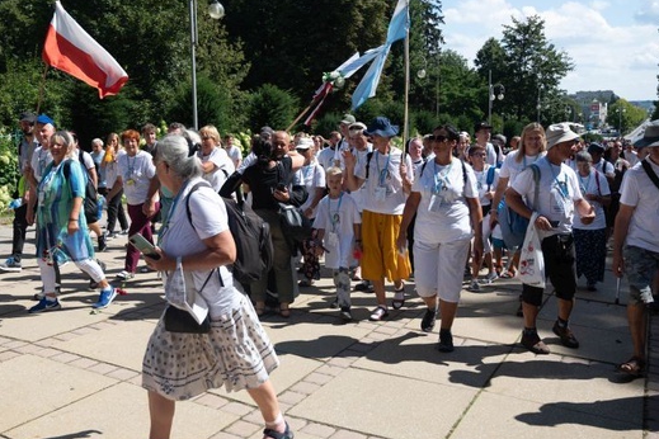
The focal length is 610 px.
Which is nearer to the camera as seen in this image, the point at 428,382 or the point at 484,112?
the point at 428,382

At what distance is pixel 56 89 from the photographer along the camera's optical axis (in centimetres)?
2385

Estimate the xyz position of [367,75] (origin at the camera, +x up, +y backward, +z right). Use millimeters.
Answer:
(2096, -8748, 549)

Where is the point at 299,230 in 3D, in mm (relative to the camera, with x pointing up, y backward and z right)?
(-102, -5965, -303)

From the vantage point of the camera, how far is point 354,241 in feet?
21.8

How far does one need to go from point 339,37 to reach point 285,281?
34.3 metres

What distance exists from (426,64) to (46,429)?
4914 cm

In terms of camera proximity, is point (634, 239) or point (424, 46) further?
point (424, 46)

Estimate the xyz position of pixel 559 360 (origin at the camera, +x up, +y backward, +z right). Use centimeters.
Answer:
(-117, -530, 191)

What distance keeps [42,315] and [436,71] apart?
159 feet

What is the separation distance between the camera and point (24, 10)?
41.1 meters

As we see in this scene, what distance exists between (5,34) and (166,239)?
4841 centimetres

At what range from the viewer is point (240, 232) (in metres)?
3.36

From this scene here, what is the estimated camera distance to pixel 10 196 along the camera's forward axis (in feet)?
46.2

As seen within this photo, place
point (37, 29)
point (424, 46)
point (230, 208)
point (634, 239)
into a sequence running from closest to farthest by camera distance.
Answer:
point (230, 208) < point (634, 239) < point (37, 29) < point (424, 46)

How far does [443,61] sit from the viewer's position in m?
69.5

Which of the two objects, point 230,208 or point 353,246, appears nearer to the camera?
point 230,208

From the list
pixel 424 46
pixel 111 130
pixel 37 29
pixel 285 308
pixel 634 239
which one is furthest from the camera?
pixel 424 46

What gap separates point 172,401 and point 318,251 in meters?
4.25

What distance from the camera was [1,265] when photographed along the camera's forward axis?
8.32m

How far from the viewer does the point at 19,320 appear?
604cm

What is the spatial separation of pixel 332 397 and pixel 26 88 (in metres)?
21.6

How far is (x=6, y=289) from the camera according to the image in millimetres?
7215
